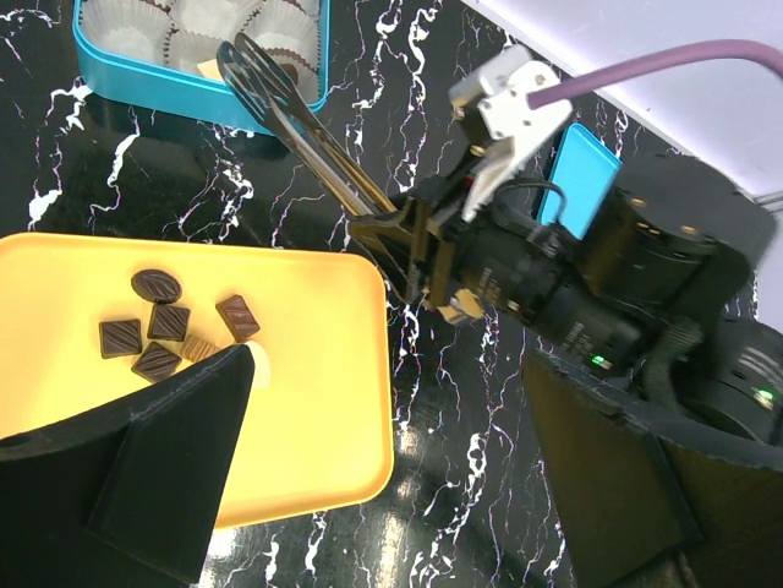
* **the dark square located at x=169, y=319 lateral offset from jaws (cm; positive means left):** 16.8
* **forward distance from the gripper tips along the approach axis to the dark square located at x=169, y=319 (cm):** 13.8
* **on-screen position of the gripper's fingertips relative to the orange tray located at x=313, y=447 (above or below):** above
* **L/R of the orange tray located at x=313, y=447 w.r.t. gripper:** left
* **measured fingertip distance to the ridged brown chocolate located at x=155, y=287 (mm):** 276
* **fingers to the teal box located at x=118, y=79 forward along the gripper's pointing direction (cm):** 26.5
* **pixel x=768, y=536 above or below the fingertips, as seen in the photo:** below
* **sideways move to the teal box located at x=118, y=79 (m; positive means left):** 0.203
